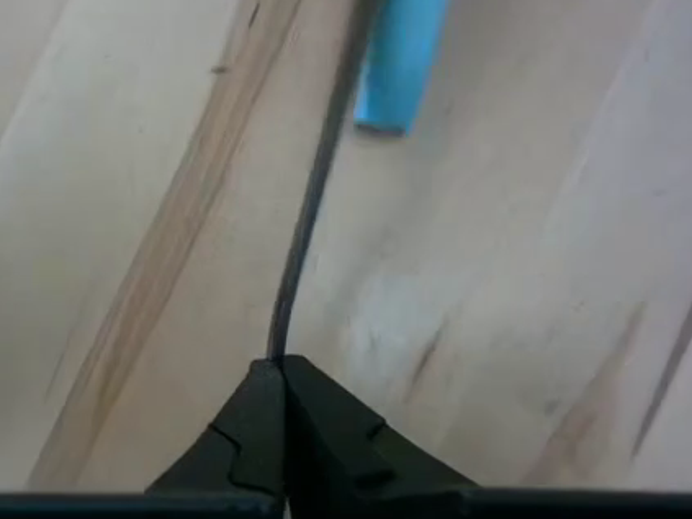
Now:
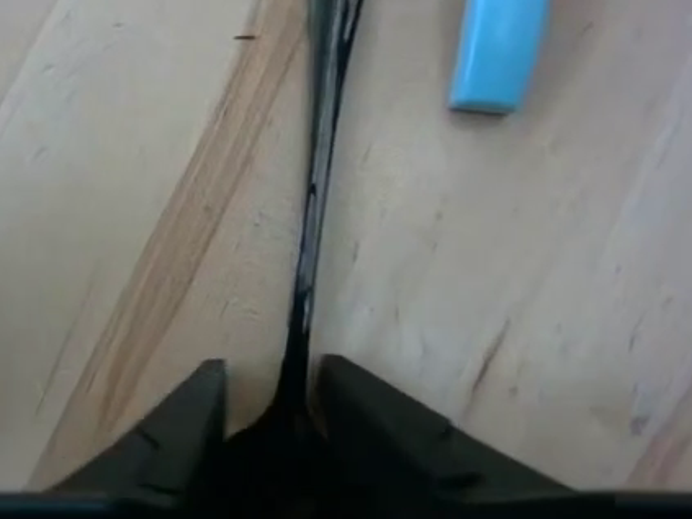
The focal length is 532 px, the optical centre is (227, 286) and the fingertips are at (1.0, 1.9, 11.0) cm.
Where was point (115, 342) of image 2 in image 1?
[110, 341]
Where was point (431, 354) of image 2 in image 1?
[378, 348]
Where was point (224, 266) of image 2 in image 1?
[203, 272]
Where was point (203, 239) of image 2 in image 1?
[184, 249]
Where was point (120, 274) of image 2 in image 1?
[113, 279]
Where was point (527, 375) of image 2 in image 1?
[460, 366]
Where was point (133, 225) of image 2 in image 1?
[123, 236]
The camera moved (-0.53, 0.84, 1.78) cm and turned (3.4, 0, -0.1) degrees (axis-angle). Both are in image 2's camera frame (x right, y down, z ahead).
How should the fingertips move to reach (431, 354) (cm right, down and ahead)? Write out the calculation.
Match in image 1: (378, 348)
Lens distortion: small
Without the rotation = (378, 348) rotated by (-3.4, 0, 0.1) degrees = (379, 381)
Disparity in x = 379 - 431 = -52 px
Pixels from centre = 379 - 227 = 152 px
Depth = (focal length × move right - pixels from centre × move ahead) / disparity = (532 × (-0.53) - 152 × 1.78) / (-52) = (-281.96 - 270.56) / (-52) = -552.52 / (-52) = 10.6 cm
Right of the camera = (x - centre x) × depth / focal length = (431 - 227) × 10.6 / 532 = 4.1 cm
Down from the camera = (y - centre y) × depth / focal length = (354 - 286) × 10.6 / 532 = 1.4 cm
From the fingertips = (right, down, depth) - fingertips = (4.1, 1.4, 10.6) - (1.0, 1.9, 11.0) = (3.1, -0.5, -0.4) cm
Between the fingers? maybe
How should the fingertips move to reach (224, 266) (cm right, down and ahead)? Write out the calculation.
Match in image 1: (203, 272)
Lens distortion: small
Without the rotation = (203, 272) rotated by (-3.4, 0, 0.1) degrees = (203, 304)
Disparity in y = 304 - 266 = 38 px
Pixels from centre = 304 - 286 = 18 px
Depth = (focal length × move down - pixels from centre × move ahead) / disparity = (532 × 0.84 - 18 × 1.78) / 38 = (446.88 - 32.04) / 38 = 414.84 / 38 = 10.9 cm
Right of the camera = (x - centre x) × depth / focal length = (224 - 227) × 10.9 / 532 = -0.1 cm
Down from the camera = (y - centre y) × depth / focal length = (266 - 286) × 10.9 / 532 = -0.4 cm
From the fingertips = (right, down, depth) - fingertips = (-0.1, -0.4, 10.9) - (1.0, 1.9, 11.0) = (-1.1, -2.3, -0.1) cm
Between the fingers? no
